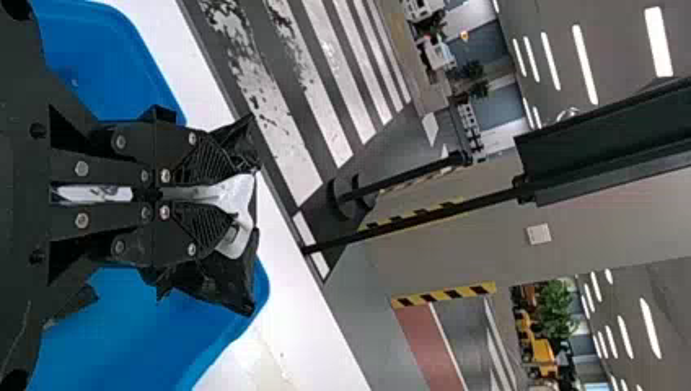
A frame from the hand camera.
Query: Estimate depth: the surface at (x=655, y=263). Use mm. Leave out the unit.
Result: 4999
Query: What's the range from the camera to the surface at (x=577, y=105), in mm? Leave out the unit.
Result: 6404
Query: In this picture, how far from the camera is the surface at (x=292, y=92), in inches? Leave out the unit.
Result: 94.2
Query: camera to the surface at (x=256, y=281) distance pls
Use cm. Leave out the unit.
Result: 38.6
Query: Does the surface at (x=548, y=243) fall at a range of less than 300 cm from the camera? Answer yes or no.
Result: Yes
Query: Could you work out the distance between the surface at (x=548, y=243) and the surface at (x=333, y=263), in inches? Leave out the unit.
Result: 54.8
